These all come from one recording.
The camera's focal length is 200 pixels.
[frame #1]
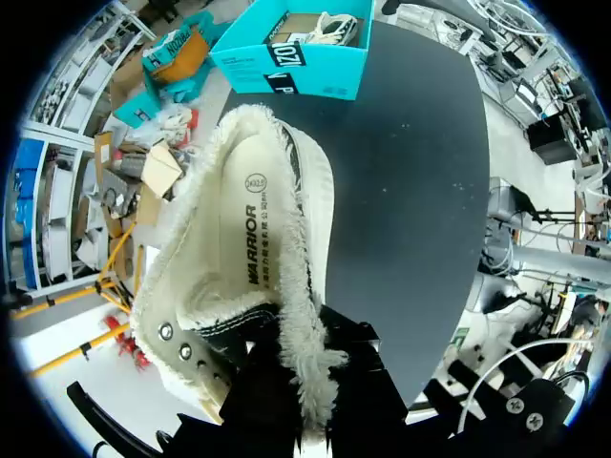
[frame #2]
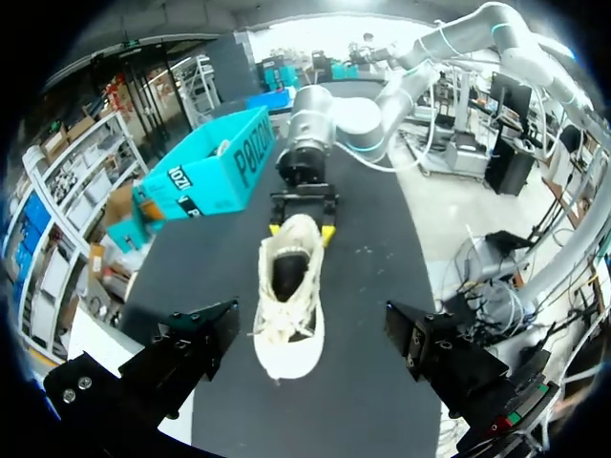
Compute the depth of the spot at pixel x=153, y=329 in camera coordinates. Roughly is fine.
289 mm

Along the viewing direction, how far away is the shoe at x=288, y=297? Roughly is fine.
244 mm

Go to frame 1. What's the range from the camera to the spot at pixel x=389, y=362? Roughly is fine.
387 mm

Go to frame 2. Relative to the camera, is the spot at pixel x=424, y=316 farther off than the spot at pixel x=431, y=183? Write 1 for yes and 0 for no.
0

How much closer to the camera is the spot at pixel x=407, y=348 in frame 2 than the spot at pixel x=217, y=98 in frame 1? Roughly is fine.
1042 mm

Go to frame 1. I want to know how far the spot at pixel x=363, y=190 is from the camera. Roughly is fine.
374 mm

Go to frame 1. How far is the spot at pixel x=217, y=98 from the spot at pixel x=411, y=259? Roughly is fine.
1575 mm

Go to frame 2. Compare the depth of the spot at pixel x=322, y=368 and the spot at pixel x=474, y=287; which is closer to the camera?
the spot at pixel x=322, y=368

